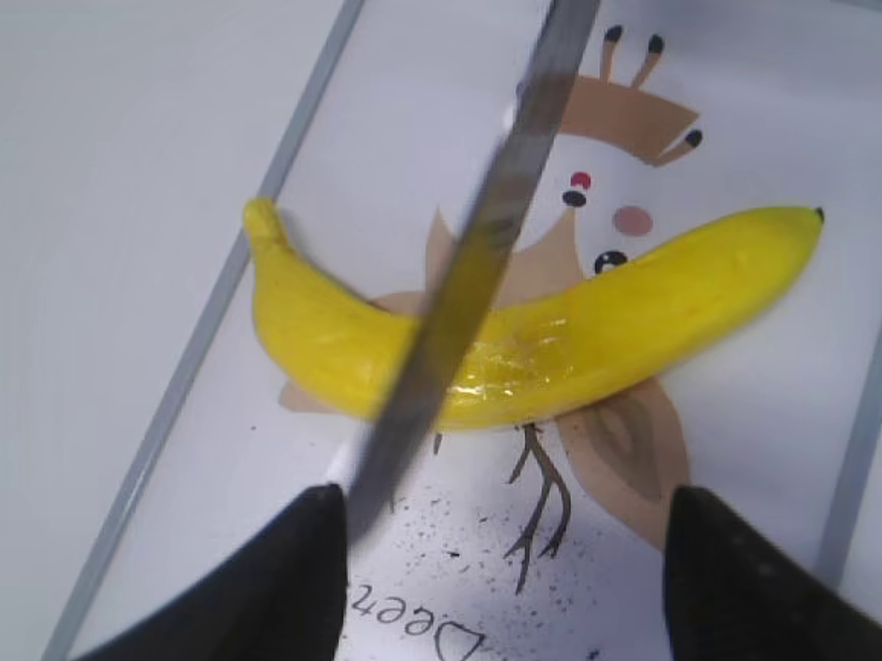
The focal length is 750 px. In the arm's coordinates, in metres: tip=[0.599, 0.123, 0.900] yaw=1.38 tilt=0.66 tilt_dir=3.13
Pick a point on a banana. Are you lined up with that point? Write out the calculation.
Banana: at (554, 354)
Spot straight below the gripper: (551, 556)
Gap right in the picture ≈ 0.004 m
Gap up in the picture ≈ 0.055 m
Picture right, in the arm's axes = (cos(yaw), sin(yaw)) = (cos(1.38), sin(1.38)) = (0.190, 0.982)
Picture up, in the arm's axes = (-sin(yaw), cos(yaw)) = (-0.982, 0.190)
Move = gap right · picture right + gap up · picture up = 0.004 · (0.190, 0.982) + 0.055 · (-0.982, 0.190) = (-0.053, 0.014) m
Target = tip + move = (0.599, 0.123) + (-0.053, 0.014) = (0.546, 0.137) m
Distance to move = √((-0.053)² + 0.014²) = 0.055 m
Lined up (within 0.02 m)? 0.055 ≥ 0.02, so no
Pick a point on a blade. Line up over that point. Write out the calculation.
Blade: at (473, 275)
Spot straight below the gripper: (551, 556)
Gap right in the picture ≈ -0.024 m
Gap up in the picture ≈ 0.089 m
Picture right, in the arm's axes = (cos(yaw), sin(yaw)) = (cos(1.38), sin(1.38)) = (0.190, 0.982)
Picture up, in the arm's axes = (-sin(yaw), cos(yaw)) = (-0.982, 0.190)
Move = gap right · picture right + gap up · picture up = -0.024 · (0.190, 0.982) + 0.089 · (-0.982, 0.190) = (-0.092, -0.007) m
Target = tip + move = (0.599, 0.123) + (-0.092, -0.007) = (0.507, 0.116) m
Distance to move = √((-0.092)² + (-0.007)²) = 0.092 m
Already lined up (within 0.02 m)? 0.092 ≥ 0.02, so no
